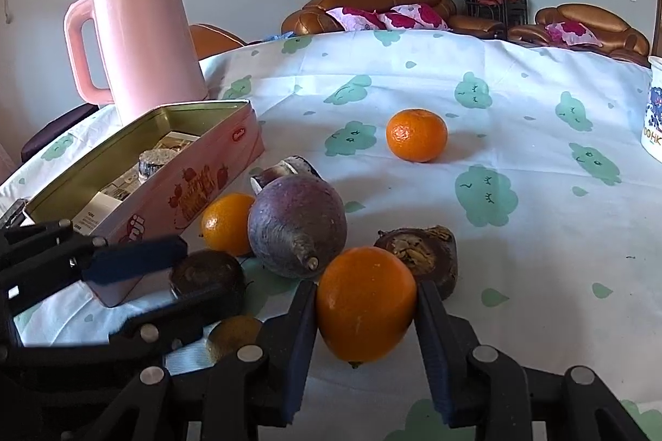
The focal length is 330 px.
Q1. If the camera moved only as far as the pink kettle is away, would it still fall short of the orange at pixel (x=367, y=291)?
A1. no

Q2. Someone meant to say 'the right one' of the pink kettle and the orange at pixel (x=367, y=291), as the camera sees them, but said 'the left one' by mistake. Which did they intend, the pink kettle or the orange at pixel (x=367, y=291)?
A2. the orange

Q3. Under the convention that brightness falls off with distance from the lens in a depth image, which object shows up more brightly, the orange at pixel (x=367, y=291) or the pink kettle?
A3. the orange

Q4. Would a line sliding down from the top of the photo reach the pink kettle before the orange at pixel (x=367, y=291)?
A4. yes

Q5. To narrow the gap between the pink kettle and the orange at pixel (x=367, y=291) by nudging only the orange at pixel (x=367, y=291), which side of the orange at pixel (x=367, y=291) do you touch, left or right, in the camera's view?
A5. right

